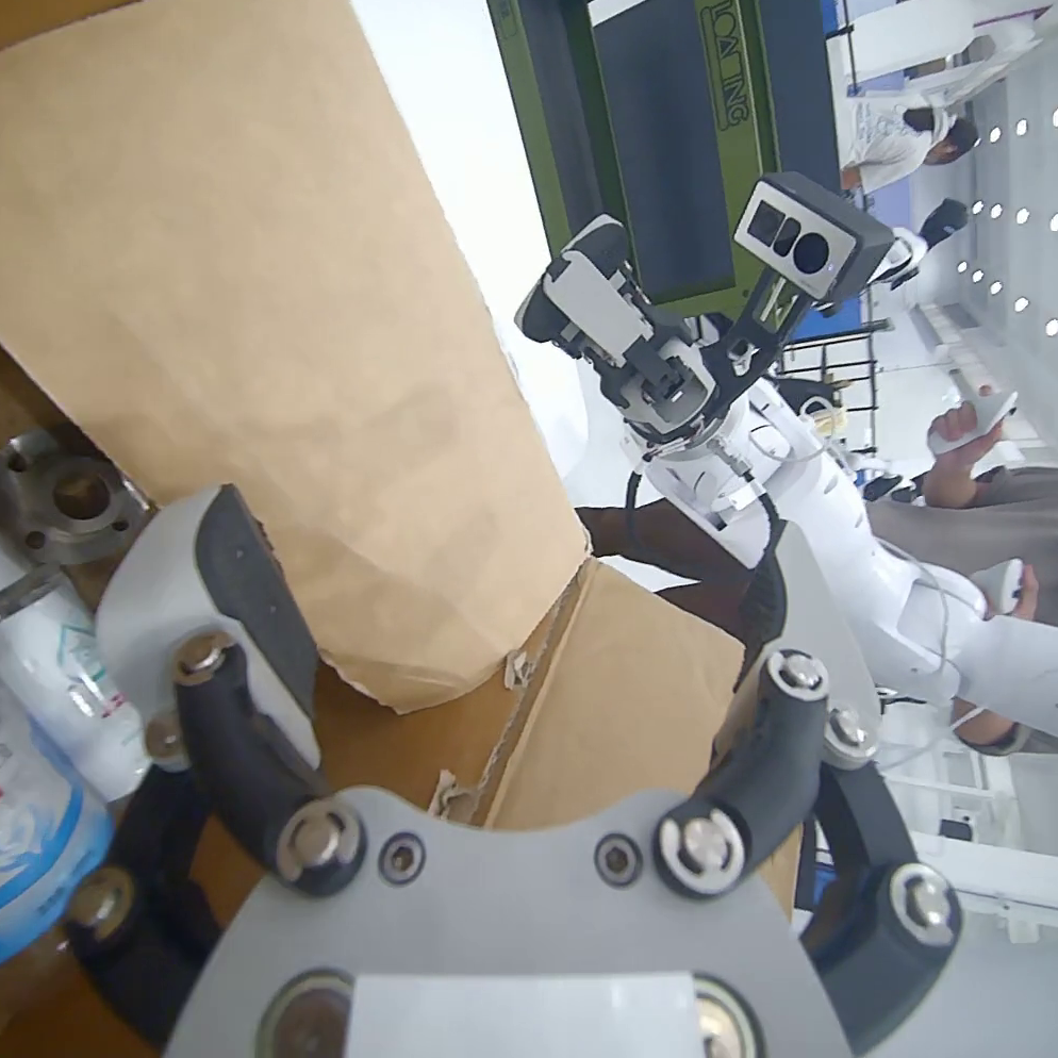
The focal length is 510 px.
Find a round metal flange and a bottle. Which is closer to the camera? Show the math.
Round metal flange: at (71, 509), depth ≈ 19.8 cm
Bottle: at (25, 614), depth ≈ 16.7 cm
Comparison: 16.7 < 19.8
Closer: bottle
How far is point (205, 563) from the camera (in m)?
0.085
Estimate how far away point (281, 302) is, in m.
0.134
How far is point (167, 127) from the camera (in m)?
0.109
